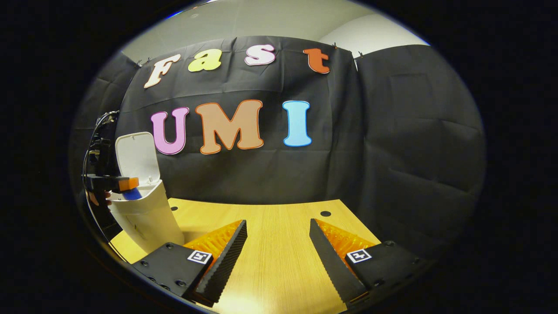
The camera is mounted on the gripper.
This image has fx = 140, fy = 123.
* **real distance the wooden desktop near x=279, y=227 to the point at x=195, y=144:** 60.7 cm
* **real distance the point at x=173, y=110 to the point at x=308, y=217:** 95.4 cm
* **real distance the point at x=252, y=196 to the point at x=386, y=102:** 95.3 cm
